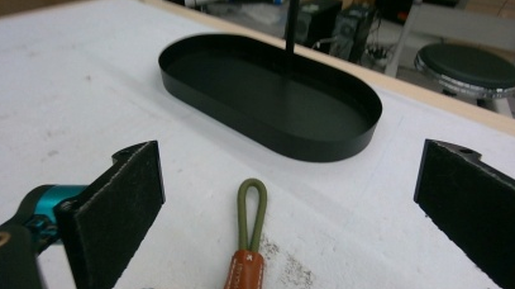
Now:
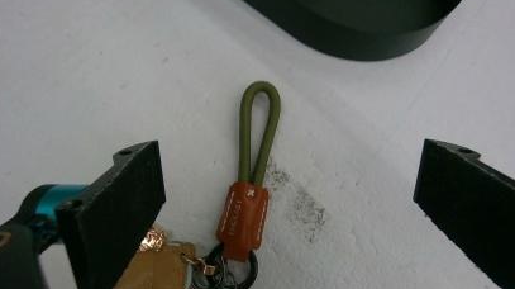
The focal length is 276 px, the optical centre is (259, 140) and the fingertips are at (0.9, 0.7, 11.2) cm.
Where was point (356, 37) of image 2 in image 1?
[315, 145]
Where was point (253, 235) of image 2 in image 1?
out of view
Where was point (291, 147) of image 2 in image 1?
[278, 225]
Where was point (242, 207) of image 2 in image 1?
[243, 268]
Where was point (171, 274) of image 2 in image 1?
out of view
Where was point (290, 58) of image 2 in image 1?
[271, 164]
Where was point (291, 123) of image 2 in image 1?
[276, 208]
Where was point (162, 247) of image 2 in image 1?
out of view
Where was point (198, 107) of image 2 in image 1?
[204, 201]
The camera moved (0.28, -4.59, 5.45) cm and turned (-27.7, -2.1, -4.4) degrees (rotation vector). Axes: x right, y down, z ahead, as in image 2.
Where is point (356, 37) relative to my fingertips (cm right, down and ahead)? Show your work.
In image 1: (315, 145)
Lens distortion: small
Corrected for the turn = (315, 145) rotated by (27.7, 2.1, 4.4) degrees = (338, 7)
Disparity in y = 7 - 37 = -30 px
Pixels from centre = 7 - 140 = -133 px
Depth = (focal length × move down - pixels from centre × move ahead) / disparity = (276 × (-4.59) - (-133) × 5.45) / (-30) = (-1266.84 - (-724.85)) / (-30) = -541.99 / (-30) = 18.1 cm
Right of the camera = (x - centre x) × depth / focal length = (356 - 259) × 18.1 / 276 = 6.4 cm
Down from the camera = (y - centre y) × depth / focal length = (37 - 140) × 18.1 / 276 = -6.8 cm
Offset = (right, down, depth) - fingertips = (6.4, -6.8, 18.1) - (0.9, 0.7, 11.2) = (5.5, -7.5, 6.9) cm
Between the fingers? no
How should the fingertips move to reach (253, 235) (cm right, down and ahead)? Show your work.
In image 1: out of view, so can't triangulate
Depth ≈ 14.4 cm
Right of the camera = (x - centre x) × depth / focal length = (253 - 259) × 14.4 / 276 = -0.3 cm
Down from the camera = (y - centre y) × depth / focal length = (235 - 140) × 14.4 / 276 = 5.0 cm
Offset = (right, down, depth) - fingertips = (-0.3, 5.0, 14.4) - (0.9, 0.7, 11.2) = (-1.2, 4.3, 3.2) cm
Between the fingers? no
